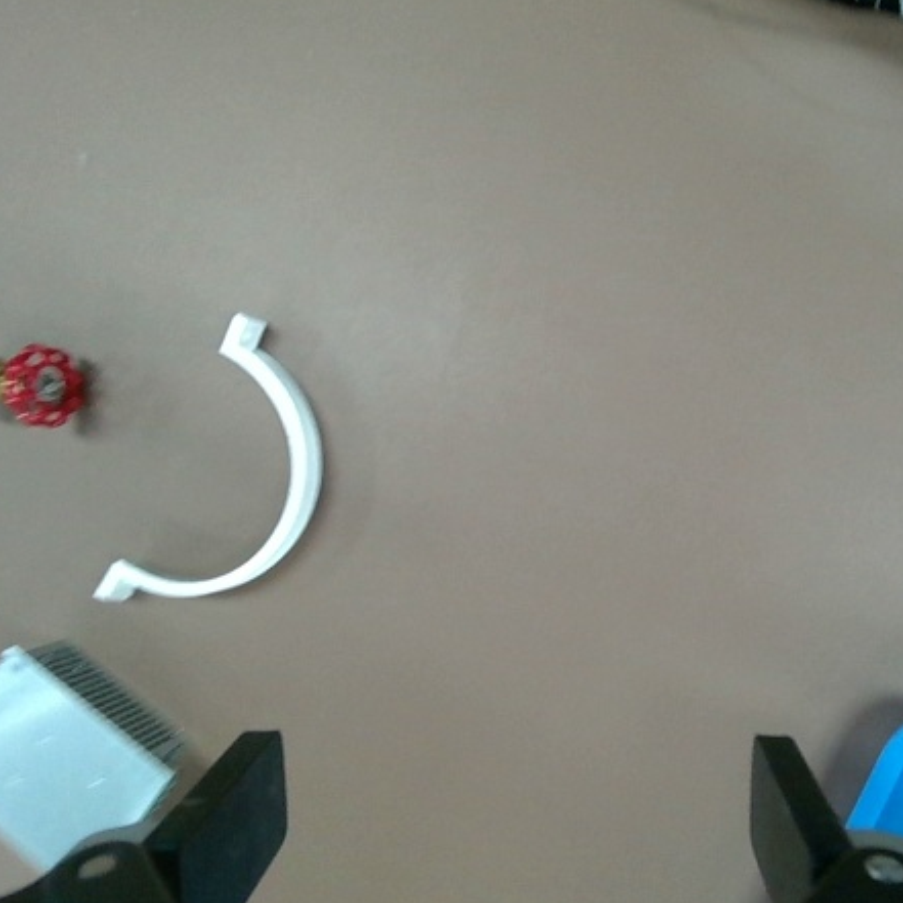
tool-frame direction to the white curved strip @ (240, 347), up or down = up
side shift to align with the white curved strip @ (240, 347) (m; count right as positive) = -0.191
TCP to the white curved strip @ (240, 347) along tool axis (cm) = 33.2
